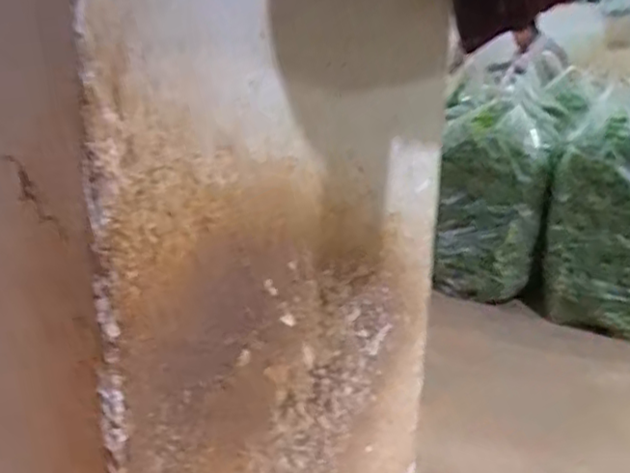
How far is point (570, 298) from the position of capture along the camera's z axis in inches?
65.73

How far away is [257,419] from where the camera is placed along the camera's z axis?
0.426 meters

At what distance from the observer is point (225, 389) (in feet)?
1.282

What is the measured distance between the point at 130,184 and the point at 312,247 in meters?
0.164

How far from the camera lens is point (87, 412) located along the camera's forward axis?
2.527 ft

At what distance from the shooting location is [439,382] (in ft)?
5.158

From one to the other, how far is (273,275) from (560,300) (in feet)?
4.620

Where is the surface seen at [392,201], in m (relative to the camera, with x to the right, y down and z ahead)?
(0.061, -0.028, 0.537)

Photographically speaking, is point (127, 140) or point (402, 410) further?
point (402, 410)

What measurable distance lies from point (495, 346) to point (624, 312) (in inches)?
12.51

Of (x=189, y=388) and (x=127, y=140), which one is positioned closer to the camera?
(x=127, y=140)

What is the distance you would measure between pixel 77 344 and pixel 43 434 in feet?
1.797

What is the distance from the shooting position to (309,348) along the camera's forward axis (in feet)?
1.535

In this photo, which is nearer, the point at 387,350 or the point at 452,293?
the point at 387,350

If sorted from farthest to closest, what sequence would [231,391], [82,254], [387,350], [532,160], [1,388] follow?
[532,160] → [1,388] → [387,350] → [231,391] → [82,254]

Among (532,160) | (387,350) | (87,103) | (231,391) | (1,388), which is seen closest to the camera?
(87,103)

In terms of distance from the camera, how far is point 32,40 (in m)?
0.304

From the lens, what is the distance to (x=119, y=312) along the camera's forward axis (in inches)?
12.41

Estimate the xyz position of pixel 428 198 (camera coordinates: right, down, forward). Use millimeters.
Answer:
(99, -33, 592)

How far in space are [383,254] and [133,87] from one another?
0.941ft

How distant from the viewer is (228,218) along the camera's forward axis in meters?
0.371

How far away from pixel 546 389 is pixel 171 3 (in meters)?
1.458

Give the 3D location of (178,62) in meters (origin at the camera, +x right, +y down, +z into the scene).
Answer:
(-0.063, -0.081, 0.314)
